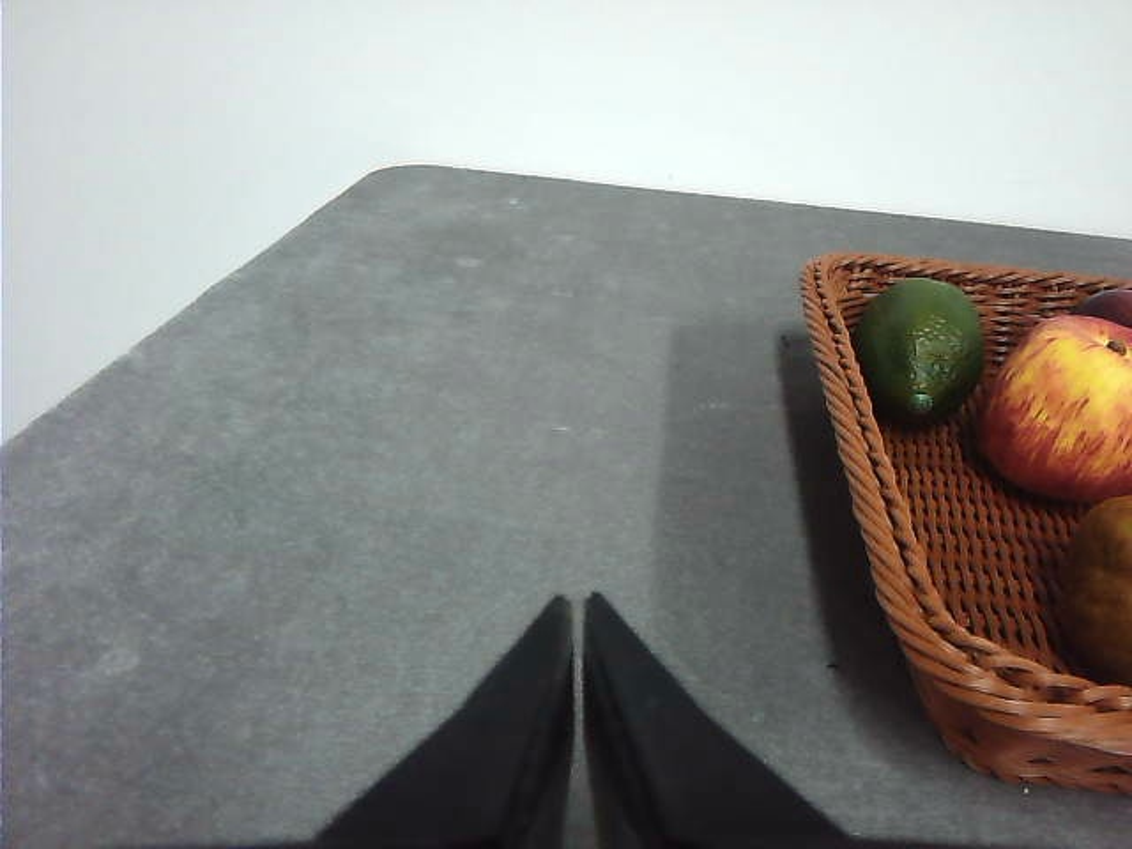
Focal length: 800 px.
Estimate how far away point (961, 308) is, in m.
0.369
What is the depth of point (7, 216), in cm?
76.0
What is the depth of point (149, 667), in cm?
24.6
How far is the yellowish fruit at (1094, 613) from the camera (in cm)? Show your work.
Actual size ≈ 5.3 cm
Edges: (1094, 506), (1094, 671)
Apparent size = 671 - 506 = 165 px
Distance = focal length · actual size / apparent size = 800 · 5.3 / 165 = 25.7 cm
